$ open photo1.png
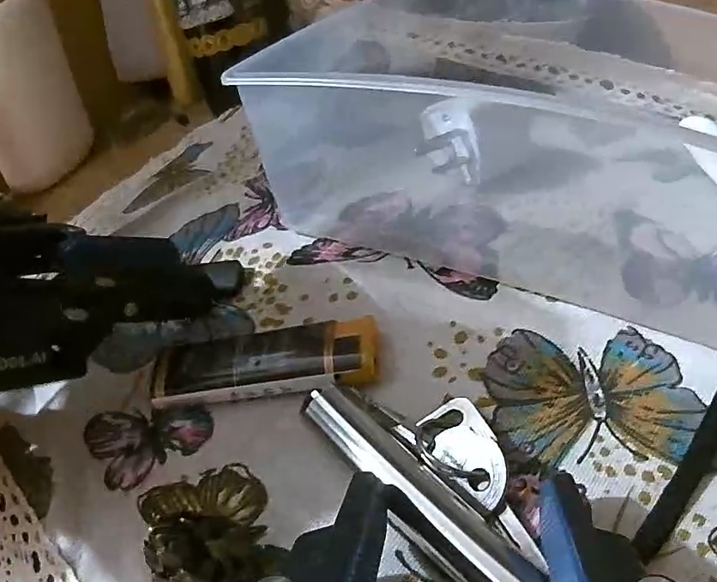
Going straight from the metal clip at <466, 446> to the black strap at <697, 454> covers 6.5cm.
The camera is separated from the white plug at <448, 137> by 14.8cm.
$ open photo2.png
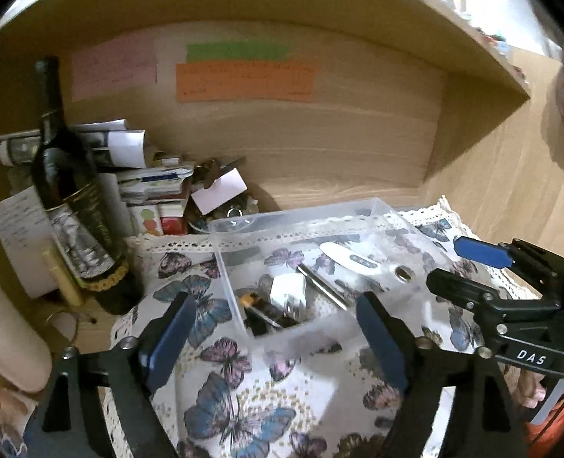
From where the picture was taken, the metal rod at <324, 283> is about 28.1cm away.
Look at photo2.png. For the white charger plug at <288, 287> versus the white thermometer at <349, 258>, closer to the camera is the white charger plug.
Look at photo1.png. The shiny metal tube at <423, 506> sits 12.1cm from the camera.
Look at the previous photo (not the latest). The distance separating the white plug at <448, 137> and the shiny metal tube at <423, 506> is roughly 10.1cm.
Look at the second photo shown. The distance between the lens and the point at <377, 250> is 36.1cm.
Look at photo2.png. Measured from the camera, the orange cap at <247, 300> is 25.3cm away.
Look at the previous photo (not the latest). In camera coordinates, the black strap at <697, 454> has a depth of 11.7cm.
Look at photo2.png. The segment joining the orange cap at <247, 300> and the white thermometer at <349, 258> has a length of 14.8cm.
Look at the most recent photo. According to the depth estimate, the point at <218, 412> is 15.6cm from the camera.
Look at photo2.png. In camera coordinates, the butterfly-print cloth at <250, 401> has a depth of 16.9cm.
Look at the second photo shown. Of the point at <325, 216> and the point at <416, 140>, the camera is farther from the point at <416, 140>.
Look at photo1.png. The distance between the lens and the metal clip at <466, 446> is 13.6cm.
